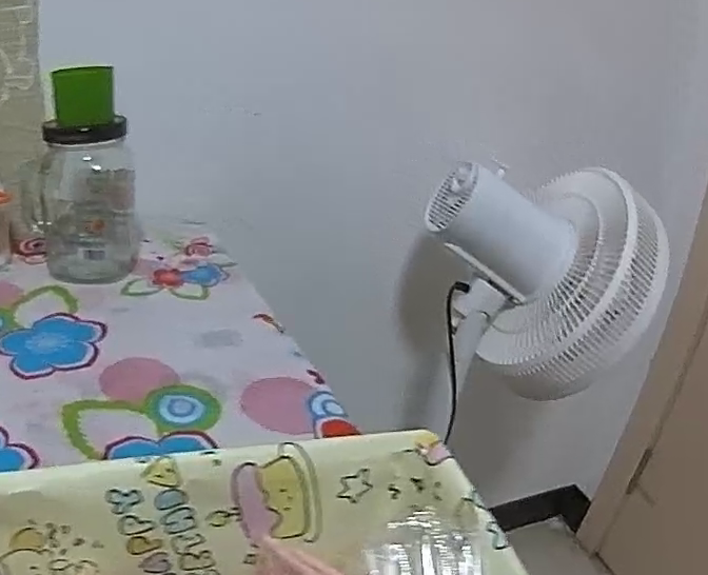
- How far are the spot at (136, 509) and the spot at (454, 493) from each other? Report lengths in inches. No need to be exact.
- 4 inches
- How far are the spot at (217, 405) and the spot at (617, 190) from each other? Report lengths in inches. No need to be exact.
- 21 inches
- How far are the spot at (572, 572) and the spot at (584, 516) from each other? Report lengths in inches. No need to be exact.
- 5 inches
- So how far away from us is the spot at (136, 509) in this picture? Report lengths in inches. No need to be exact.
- 8 inches
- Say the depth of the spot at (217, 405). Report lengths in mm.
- 399 millimetres
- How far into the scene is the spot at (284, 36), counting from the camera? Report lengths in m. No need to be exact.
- 0.67 metres
